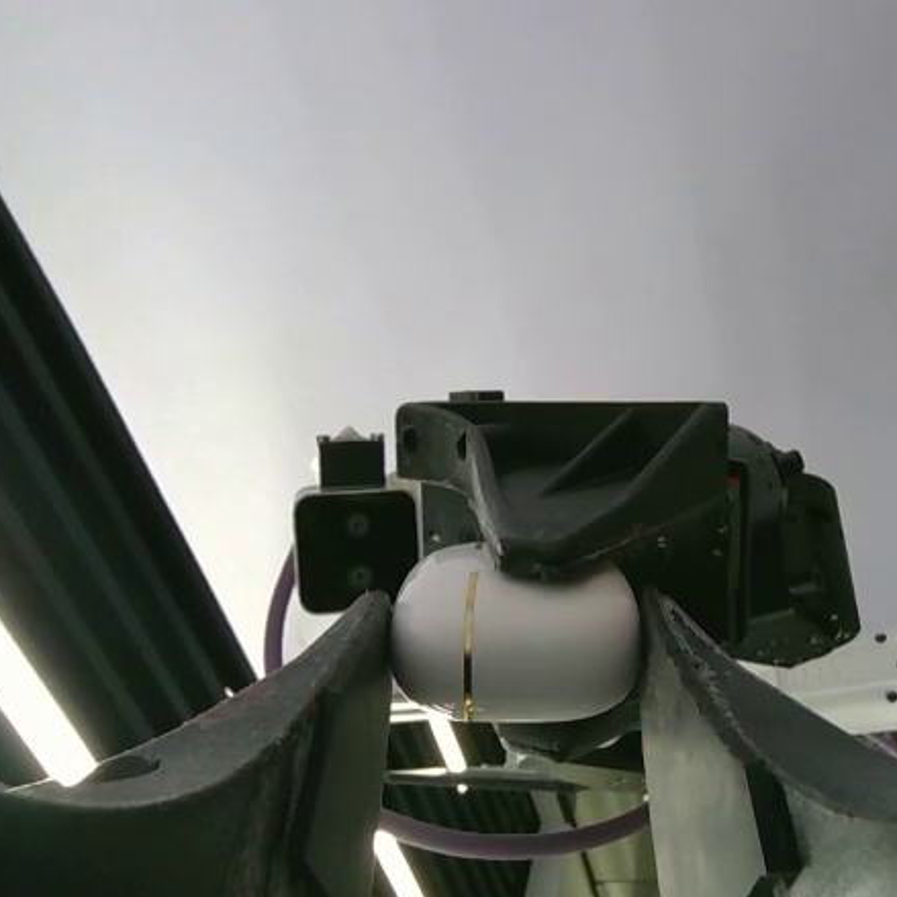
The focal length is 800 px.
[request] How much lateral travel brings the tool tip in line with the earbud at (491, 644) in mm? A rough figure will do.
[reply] With respect to the gripper tips, the lateral displacement of the earbud at (491, 644) is 5 mm left.
